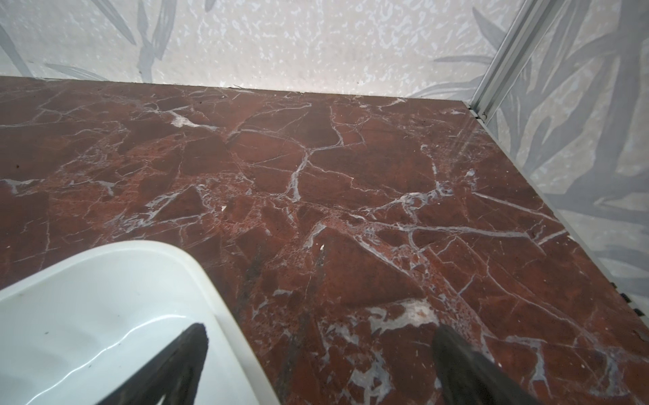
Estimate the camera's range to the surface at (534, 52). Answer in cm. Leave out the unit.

34.2

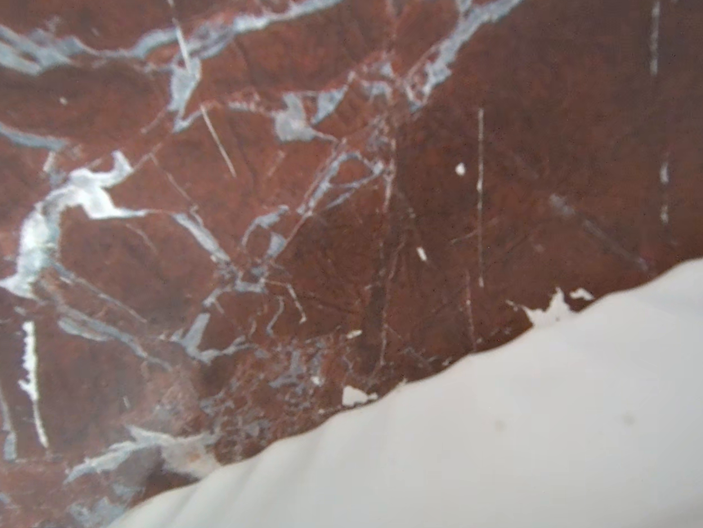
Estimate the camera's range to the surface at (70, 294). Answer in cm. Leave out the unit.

9.6

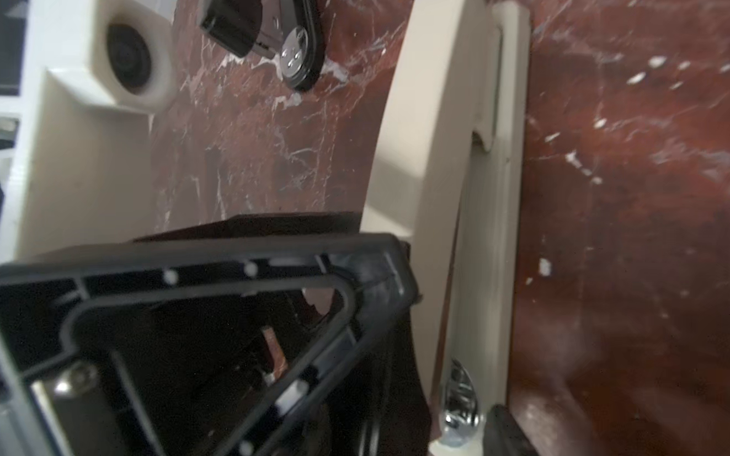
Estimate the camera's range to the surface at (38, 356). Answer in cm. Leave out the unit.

7.7

